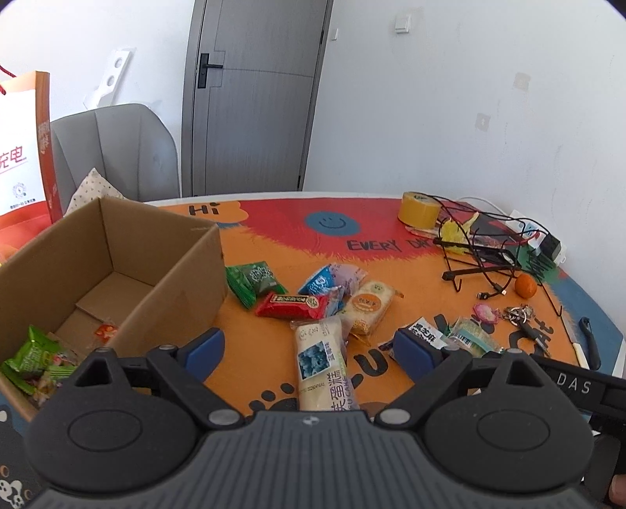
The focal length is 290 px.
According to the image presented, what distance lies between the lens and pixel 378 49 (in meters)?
1.101

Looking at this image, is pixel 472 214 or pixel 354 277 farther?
pixel 472 214

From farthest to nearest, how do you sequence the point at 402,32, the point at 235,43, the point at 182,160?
the point at 182,160 > the point at 235,43 > the point at 402,32

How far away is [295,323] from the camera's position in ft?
0.922

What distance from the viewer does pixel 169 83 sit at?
54.02 inches

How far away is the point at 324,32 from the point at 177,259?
1.973 m

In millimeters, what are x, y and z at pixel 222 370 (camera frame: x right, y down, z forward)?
(-75, 93, 230)

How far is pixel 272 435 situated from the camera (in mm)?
53

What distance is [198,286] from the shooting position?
20.6cm

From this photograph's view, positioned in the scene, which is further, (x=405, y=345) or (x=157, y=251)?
(x=157, y=251)

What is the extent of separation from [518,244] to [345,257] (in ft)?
1.632

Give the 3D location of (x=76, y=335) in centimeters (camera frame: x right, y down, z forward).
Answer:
(-22.6, 7.1, 20.8)

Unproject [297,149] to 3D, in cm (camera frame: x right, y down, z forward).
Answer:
(-8.9, -80.4, 196.9)

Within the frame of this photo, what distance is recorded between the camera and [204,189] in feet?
6.151

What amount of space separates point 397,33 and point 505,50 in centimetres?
59.0

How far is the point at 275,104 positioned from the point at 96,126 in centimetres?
131.3

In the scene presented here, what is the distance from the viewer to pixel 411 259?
432 mm

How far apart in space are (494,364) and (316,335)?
0.564 ft

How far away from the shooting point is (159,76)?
131.3cm

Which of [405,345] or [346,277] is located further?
[346,277]

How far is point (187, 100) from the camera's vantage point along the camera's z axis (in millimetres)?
1479

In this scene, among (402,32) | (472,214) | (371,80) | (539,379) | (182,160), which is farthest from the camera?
(182,160)

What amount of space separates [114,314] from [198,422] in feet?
0.812
